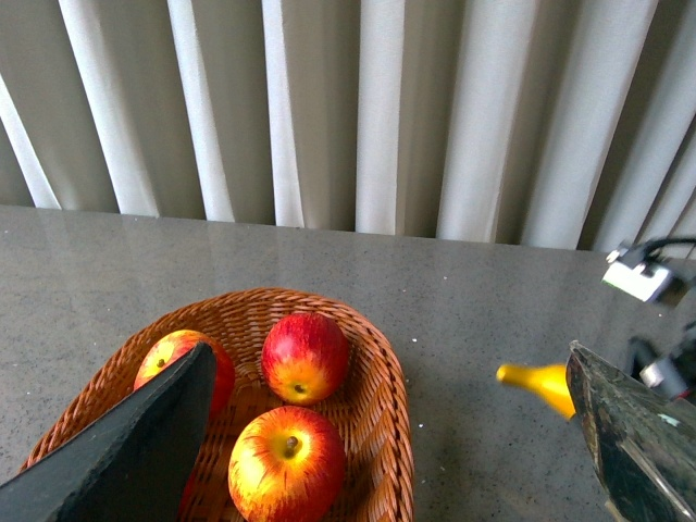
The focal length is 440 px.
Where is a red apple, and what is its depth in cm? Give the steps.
Position in the image: (286, 470)
Edge pixels: (230, 463), (345, 463)
Size in pixels = 345 - 230 = 115 px
Real size ≈ 7.0 cm
Depth = focal length * real size / size in pixels = 440 * 7.0 / 115 = 26.8 cm
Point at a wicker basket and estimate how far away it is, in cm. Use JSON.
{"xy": [368, 412], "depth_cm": 33.7}
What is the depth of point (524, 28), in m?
0.499
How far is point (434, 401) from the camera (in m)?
0.399
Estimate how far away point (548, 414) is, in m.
0.388
